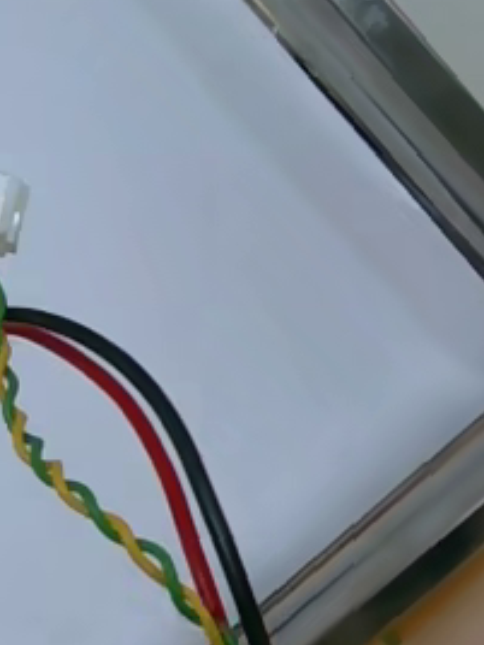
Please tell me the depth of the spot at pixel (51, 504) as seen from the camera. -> 293 mm
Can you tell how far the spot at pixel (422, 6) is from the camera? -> 286 mm
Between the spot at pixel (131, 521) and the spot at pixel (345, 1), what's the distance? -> 159 mm
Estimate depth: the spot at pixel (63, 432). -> 292 mm
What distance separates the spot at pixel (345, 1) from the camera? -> 256 mm
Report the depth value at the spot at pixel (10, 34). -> 290 mm
